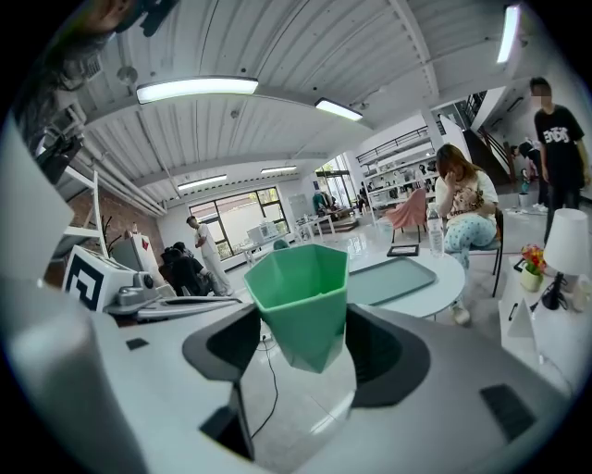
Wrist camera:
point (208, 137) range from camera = 1.91 m
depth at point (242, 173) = 3.91 m
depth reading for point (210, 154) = 2.40 m
